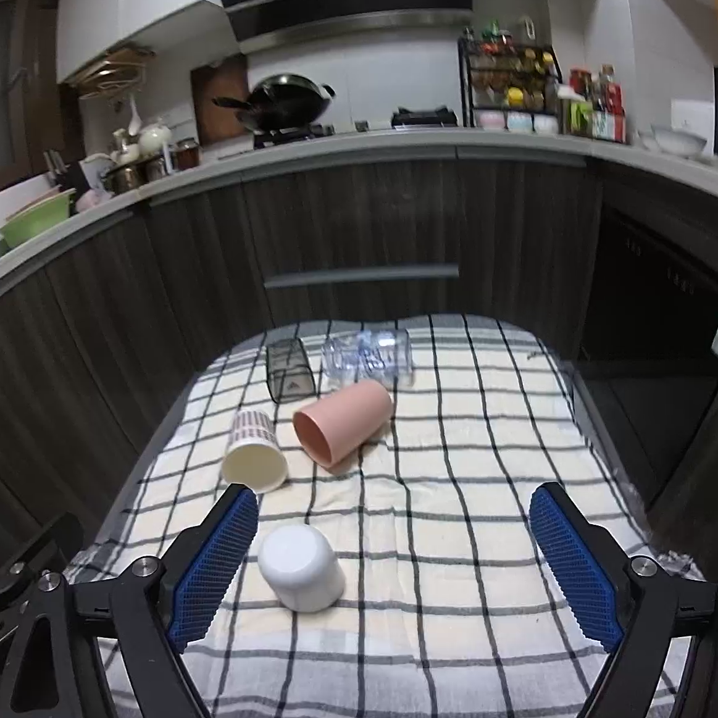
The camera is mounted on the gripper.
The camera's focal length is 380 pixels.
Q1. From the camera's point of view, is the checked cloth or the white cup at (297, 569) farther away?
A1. the checked cloth

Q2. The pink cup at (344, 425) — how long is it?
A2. 12.5 cm

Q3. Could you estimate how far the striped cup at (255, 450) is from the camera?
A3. 38.2 cm

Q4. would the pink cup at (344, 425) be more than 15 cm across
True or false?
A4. false

